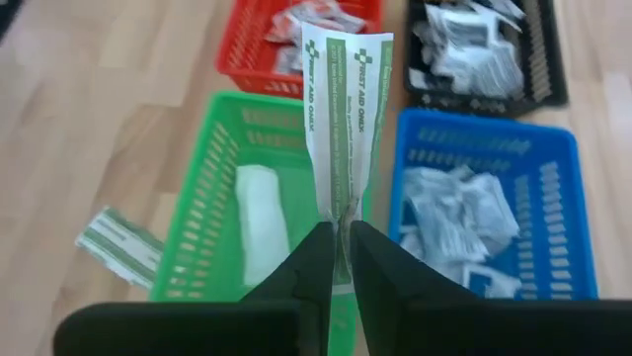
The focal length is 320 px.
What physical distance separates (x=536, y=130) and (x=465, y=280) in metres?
0.109

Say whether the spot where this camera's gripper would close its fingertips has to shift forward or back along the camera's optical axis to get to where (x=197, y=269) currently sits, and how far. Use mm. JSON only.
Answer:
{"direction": "forward", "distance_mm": 105}

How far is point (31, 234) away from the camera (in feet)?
0.808

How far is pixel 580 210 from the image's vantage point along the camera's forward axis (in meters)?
0.189

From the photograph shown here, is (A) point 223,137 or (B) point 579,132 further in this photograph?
(B) point 579,132

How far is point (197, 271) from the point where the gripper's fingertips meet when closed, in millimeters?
144

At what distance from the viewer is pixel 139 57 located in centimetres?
30.2

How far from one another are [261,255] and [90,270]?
133 mm

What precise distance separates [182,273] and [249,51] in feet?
0.607

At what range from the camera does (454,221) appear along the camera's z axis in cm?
21.9

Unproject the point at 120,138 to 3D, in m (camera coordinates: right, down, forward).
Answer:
(-0.166, -0.035, 0.274)

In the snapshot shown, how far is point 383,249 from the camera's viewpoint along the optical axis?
0.083 m

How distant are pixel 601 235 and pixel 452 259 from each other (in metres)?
0.127

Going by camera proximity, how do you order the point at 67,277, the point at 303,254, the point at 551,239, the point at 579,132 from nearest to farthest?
the point at 303,254, the point at 551,239, the point at 67,277, the point at 579,132

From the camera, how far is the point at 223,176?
0.239 metres

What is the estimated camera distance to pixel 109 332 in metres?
0.035

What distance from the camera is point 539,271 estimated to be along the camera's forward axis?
0.202 metres

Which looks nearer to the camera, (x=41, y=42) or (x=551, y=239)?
(x=551, y=239)

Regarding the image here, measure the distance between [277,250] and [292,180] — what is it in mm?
60

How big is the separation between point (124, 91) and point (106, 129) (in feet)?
0.128

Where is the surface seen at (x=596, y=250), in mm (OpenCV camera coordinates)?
(209, 52, 236)

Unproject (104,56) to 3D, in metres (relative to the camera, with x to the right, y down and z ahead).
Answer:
(-0.201, -0.117, 0.303)

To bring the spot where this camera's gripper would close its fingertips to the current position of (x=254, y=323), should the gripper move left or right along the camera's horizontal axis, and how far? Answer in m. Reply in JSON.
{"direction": "left", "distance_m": 0.017}

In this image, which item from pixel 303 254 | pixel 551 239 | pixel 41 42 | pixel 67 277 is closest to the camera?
pixel 303 254

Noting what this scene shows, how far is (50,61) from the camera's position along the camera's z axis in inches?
11.87

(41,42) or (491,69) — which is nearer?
(491,69)

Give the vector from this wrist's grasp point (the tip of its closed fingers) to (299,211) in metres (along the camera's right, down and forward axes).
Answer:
(-0.022, 0.005, 0.137)
